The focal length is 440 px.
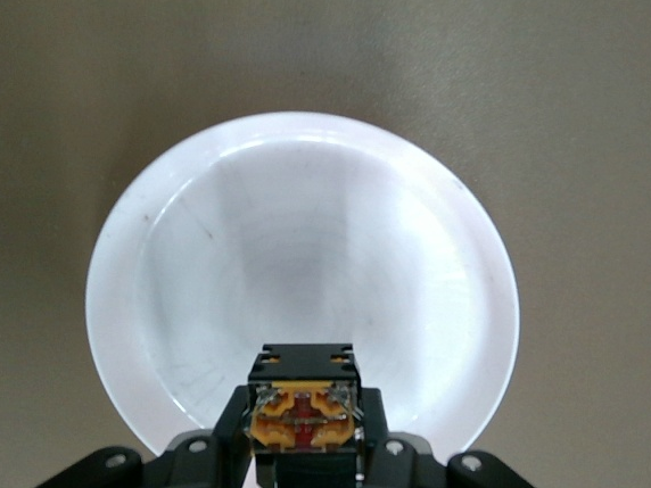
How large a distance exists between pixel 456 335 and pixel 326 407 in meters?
0.091

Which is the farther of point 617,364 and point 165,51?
point 617,364

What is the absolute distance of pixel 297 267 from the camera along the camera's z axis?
0.194 m

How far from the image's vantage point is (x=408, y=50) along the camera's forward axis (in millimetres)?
175

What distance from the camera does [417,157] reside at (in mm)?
171

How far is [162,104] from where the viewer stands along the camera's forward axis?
0.185m

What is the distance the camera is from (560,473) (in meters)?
0.221

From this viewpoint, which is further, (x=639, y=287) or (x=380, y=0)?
(x=639, y=287)

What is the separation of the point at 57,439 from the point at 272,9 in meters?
0.233

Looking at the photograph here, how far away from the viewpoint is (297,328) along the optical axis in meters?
0.201

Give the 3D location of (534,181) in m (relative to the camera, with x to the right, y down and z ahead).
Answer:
(0.089, -0.027, 0.185)

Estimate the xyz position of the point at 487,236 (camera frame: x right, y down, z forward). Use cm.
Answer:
(6.7, -0.3, 17.9)

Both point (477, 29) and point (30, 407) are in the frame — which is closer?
point (477, 29)

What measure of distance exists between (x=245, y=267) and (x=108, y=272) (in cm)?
5.7

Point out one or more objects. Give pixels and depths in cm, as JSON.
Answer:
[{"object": "orange switch", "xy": [302, 416], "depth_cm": 12.9}]

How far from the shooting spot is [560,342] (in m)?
0.203

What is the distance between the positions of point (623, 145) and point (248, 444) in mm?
187

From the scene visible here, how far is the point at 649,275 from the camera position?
7.60 inches
